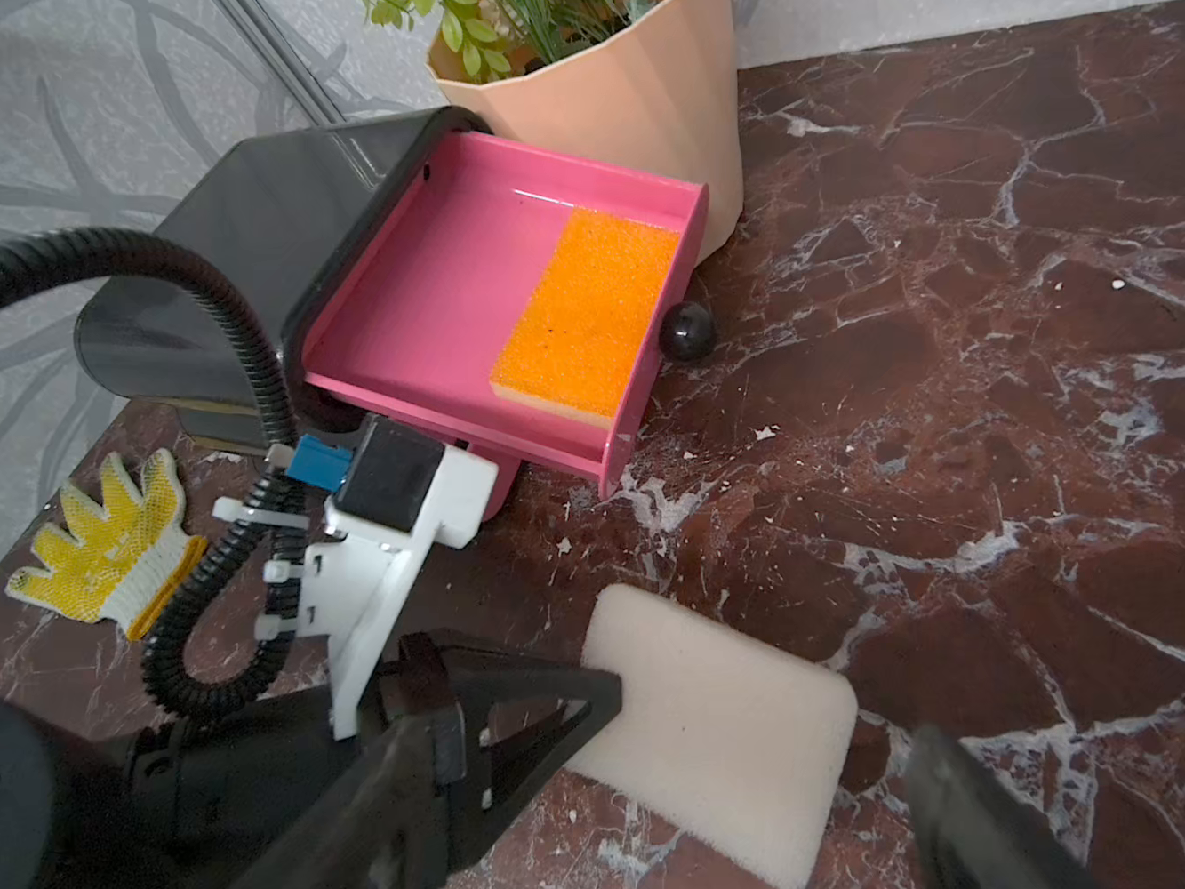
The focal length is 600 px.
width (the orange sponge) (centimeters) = 6.4
